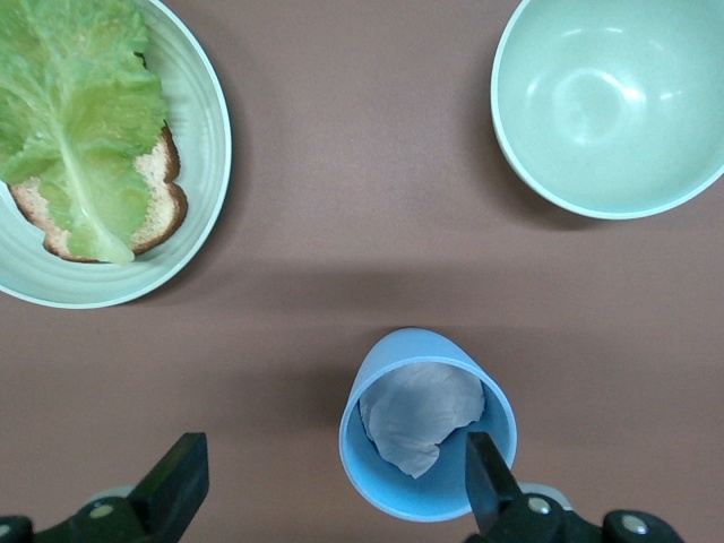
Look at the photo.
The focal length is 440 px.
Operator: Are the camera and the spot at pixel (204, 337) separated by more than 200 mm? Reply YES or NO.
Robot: YES.
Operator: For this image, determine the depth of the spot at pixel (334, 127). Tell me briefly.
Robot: Roughly 277 mm from the viewpoint.
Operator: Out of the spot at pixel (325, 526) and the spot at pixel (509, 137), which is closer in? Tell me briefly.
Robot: It looks like the spot at pixel (509, 137) is nearer.
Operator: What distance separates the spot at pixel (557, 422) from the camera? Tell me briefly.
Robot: The spot at pixel (557, 422) sits about 298 mm away.
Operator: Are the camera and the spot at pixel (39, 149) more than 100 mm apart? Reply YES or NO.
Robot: YES.
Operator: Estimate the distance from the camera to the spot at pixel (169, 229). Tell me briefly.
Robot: Roughly 270 mm from the viewpoint.
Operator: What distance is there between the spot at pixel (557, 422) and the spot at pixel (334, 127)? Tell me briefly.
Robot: Estimated: 247 mm.
